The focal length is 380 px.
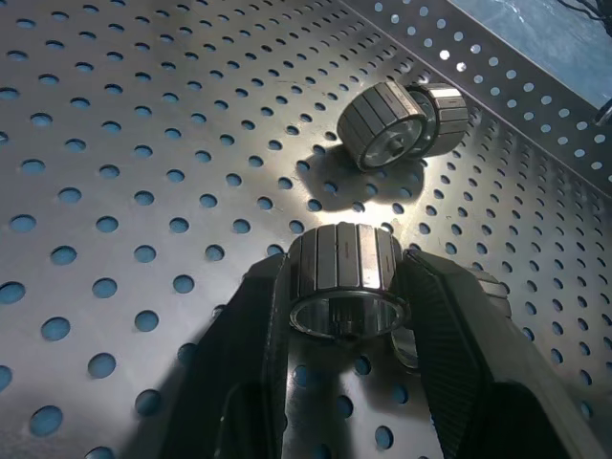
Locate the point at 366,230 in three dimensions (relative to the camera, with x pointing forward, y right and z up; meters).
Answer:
(0.099, 0.015, 0.000)

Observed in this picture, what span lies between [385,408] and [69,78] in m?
0.162

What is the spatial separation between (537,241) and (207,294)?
175mm

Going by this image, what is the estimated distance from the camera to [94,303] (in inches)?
3.92

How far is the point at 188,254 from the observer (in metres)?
0.118

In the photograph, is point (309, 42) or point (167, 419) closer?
point (167, 419)

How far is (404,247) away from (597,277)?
0.124 m

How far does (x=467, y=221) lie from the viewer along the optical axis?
7.28 inches

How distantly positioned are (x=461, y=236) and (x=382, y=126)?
0.215 ft

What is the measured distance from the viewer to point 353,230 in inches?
3.87

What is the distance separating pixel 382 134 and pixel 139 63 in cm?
10.8

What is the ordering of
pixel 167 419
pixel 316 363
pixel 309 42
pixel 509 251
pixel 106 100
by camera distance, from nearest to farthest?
pixel 167 419
pixel 316 363
pixel 106 100
pixel 509 251
pixel 309 42

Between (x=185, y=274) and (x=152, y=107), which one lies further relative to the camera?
(x=152, y=107)

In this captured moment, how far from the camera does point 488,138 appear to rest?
24.5cm

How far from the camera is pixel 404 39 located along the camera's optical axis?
0.884 ft

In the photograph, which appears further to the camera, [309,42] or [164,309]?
[309,42]

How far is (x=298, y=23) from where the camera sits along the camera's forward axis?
23.1cm

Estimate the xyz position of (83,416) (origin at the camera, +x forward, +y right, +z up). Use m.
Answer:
(0.085, -0.052, -0.043)

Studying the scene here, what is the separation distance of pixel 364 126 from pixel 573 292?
0.134 metres

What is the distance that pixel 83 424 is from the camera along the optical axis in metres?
0.084

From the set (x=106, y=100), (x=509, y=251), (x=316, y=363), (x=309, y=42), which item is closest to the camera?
(x=316, y=363)

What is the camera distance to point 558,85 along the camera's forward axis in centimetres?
25.0

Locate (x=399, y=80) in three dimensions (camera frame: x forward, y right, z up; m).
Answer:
(0.240, 0.059, 0.097)
